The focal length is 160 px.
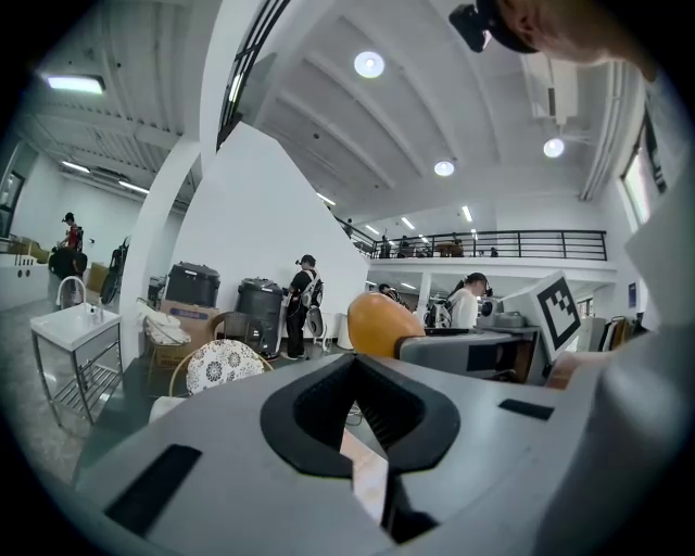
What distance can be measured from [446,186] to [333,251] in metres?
4.605

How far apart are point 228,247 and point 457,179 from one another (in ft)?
21.124

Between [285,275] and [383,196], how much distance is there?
5414 millimetres

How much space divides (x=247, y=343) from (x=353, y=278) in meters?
2.683

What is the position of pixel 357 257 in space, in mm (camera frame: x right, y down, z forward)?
(197, -450, 3960)

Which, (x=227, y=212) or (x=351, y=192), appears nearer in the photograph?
(x=227, y=212)

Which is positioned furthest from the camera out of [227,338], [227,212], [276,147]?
[276,147]

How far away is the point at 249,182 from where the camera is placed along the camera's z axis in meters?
2.206

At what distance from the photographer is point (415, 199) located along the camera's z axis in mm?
5477

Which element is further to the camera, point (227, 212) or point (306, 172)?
point (306, 172)

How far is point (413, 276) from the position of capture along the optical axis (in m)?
5.362

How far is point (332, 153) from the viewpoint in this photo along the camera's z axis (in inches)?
191.60

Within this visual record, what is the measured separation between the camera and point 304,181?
2.910m

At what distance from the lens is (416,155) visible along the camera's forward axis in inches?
173.35

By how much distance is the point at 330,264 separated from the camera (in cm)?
337.7

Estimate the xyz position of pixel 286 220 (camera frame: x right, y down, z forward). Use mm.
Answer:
(-1113, -972, 2686)

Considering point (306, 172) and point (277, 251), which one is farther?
point (306, 172)

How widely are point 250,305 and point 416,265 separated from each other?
461.2cm

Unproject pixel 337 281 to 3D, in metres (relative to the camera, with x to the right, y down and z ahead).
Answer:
(-0.269, 0.117, 3.494)

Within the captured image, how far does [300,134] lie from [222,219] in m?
4.417

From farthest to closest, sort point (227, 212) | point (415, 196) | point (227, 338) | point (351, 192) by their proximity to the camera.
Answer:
point (351, 192), point (415, 196), point (227, 212), point (227, 338)

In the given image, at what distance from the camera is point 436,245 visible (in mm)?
5162

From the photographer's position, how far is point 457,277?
428.3 cm
